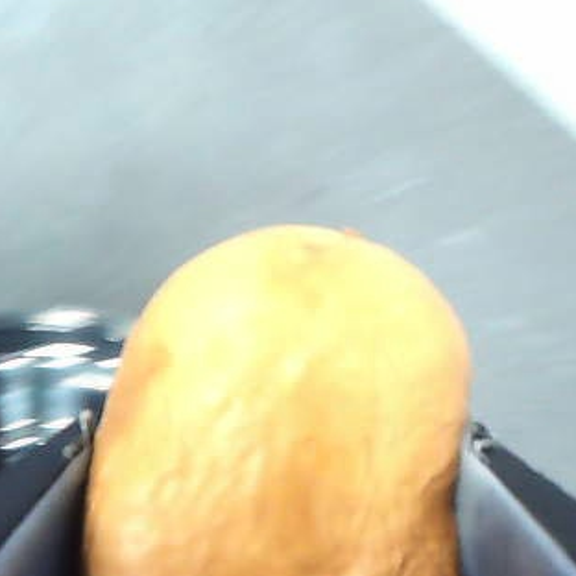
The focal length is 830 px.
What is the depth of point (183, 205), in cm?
62.4
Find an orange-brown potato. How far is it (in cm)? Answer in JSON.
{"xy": [270, 482], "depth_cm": 10.6}
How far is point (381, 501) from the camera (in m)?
0.111
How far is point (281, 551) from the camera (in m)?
0.104
